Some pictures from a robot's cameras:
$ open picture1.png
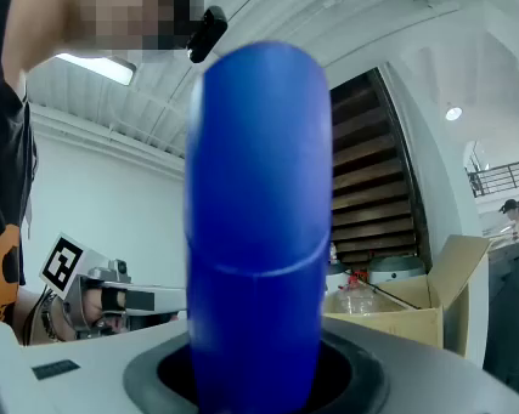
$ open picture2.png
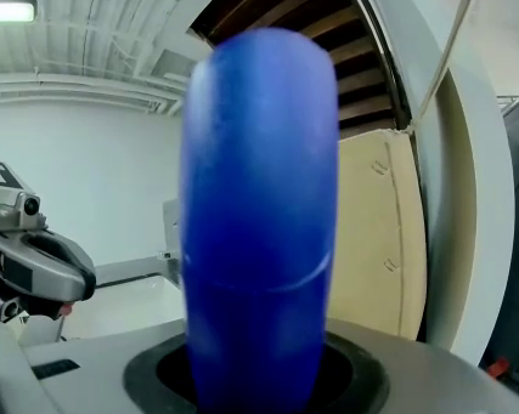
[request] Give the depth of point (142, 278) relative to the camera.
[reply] 543mm
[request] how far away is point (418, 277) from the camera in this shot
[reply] 208mm
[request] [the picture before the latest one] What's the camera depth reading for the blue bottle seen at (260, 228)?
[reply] 50mm
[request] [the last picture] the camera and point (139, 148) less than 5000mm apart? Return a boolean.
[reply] True
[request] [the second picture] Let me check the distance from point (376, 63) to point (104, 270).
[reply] 2269mm
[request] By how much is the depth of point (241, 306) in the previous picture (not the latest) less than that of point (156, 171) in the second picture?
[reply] 2367mm
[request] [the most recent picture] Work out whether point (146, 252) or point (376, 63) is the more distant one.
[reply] Point (146, 252)
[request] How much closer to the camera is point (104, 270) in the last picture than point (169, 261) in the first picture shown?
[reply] 1766mm
